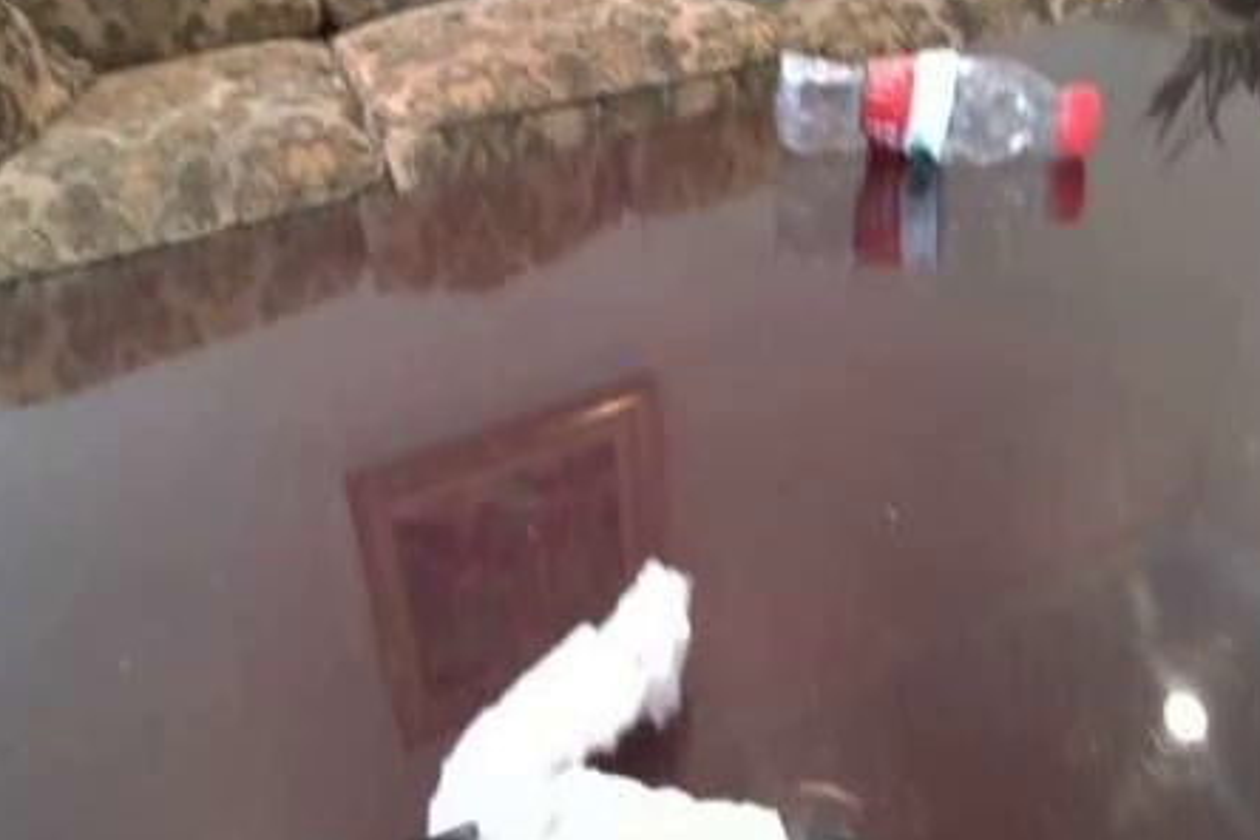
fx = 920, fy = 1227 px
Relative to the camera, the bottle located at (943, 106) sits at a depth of 59.4 centimeters.
